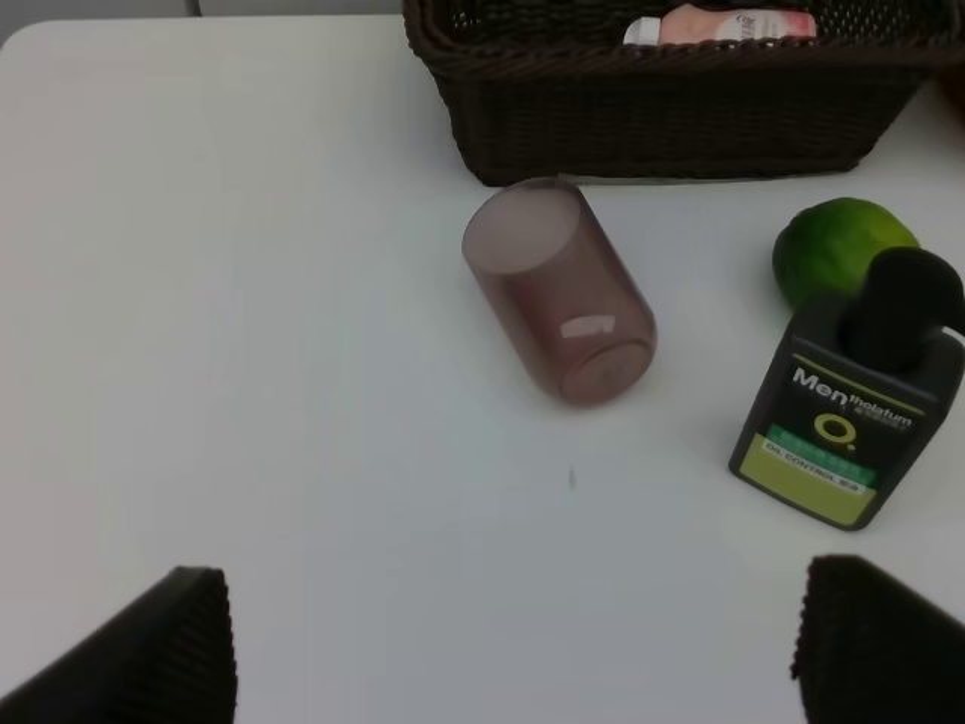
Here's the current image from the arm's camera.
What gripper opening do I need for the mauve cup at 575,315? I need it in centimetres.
6.3
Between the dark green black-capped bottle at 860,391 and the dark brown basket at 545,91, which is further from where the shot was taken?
dark brown basket
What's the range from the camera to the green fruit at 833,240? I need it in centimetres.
44.3
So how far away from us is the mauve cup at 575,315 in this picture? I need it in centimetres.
40.2
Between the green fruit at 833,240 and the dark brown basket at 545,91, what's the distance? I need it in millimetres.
160
